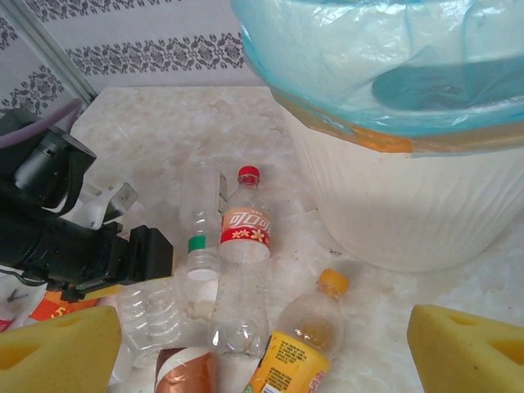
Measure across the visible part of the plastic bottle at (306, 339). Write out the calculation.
Real span ≈ 6.1 cm
Edge pixels: (277, 325), (336, 354)
Span in pixels = √((336 - 277)² + (354 - 325)²) = 66 px
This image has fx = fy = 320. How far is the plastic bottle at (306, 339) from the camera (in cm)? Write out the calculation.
Distance from the camera = focal length · real span / span in pixels = 320 · 6.1 / 66 = 29.6 cm
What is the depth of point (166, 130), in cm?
62.6
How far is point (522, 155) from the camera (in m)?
0.184
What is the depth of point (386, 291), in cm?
34.9
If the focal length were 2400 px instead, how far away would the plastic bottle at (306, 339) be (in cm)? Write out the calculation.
Distance from the camera = focal length · real span / span in pixels = 2400 · 6.1 / 66 = 221.8 cm
